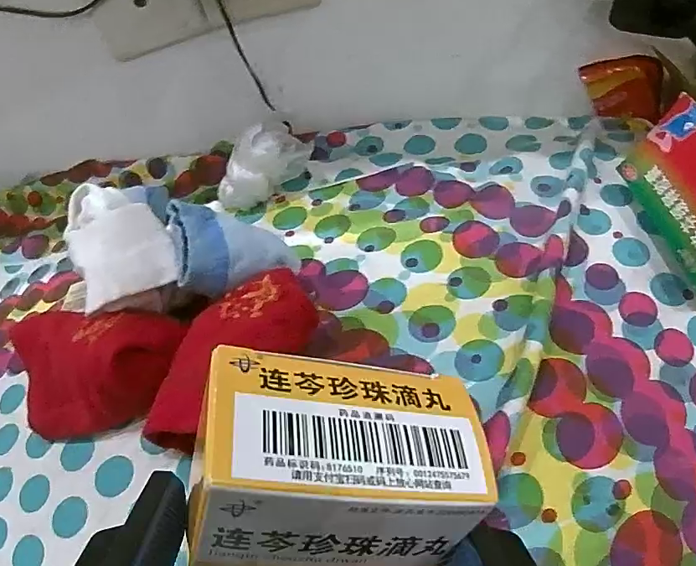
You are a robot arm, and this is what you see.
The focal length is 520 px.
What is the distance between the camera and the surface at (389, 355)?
about 24.7 centimetres
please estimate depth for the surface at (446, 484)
about 8.1 centimetres
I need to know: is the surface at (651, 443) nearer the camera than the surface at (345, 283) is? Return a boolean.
true
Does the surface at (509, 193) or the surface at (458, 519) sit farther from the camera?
the surface at (509, 193)
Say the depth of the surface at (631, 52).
about 32.2 centimetres
